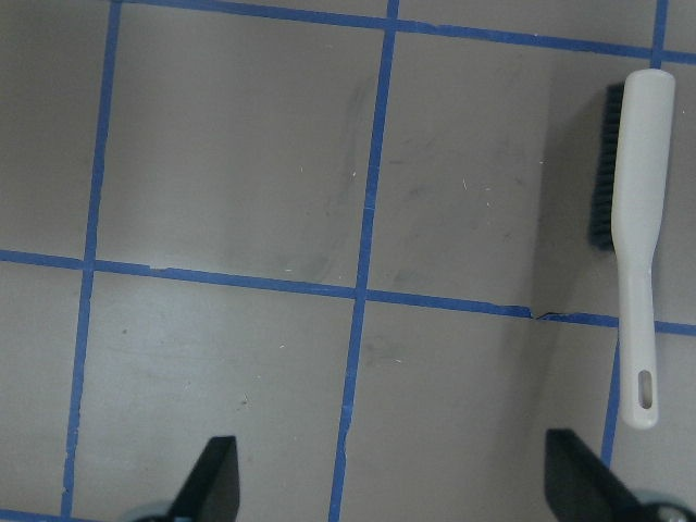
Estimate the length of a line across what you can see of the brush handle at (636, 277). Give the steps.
True span ≈ 27.1 cm
Endpoints: (629, 424), (647, 70)
Apparent span = √((647 − 629)² + (424 − 70)²) = 354 px
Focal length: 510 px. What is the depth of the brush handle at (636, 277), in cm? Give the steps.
Depth = focal length × true span / apparent span = 510 × 27.1 / 354 = 39.0 cm
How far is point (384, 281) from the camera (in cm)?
45.0
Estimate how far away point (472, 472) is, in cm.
45.7
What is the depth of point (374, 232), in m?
0.45
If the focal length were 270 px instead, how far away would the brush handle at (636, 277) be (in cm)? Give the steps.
Depth = focal length × true span / apparent span = 270 × 27.1 / 354 = 20.7 cm
